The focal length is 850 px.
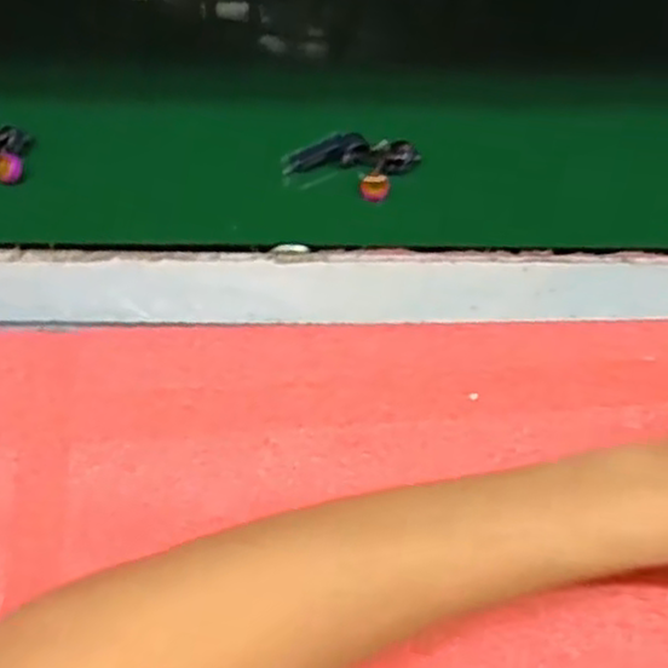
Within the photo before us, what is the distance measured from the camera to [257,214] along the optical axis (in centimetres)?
53.9

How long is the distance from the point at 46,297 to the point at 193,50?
0.202 meters

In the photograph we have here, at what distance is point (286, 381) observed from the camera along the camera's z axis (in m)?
0.341

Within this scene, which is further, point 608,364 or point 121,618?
point 608,364

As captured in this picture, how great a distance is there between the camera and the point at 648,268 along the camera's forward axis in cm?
38.7

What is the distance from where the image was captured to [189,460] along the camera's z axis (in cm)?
32.8

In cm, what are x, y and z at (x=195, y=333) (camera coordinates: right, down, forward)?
(-5.8, 0.0, 35.6)

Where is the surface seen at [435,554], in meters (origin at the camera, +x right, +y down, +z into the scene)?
(0.030, 0.066, 0.251)

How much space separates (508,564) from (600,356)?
0.124m

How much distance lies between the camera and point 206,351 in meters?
0.350

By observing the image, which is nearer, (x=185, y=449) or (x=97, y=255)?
(x=185, y=449)

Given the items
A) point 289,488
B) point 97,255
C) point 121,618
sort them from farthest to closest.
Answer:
point 97,255
point 289,488
point 121,618

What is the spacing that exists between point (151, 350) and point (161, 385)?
0.060ft

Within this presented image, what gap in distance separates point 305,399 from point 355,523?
87 mm

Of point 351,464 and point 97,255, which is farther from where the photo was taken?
point 97,255

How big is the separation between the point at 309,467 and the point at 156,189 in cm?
26.1

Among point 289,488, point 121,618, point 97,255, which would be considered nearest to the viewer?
point 121,618

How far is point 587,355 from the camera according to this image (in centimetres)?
35.0

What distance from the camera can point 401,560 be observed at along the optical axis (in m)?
0.249

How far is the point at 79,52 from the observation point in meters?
0.483

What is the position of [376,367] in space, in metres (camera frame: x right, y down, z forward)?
(0.017, 0.014, 0.344)

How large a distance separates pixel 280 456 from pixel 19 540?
0.328 feet

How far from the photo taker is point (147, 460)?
1.072 feet
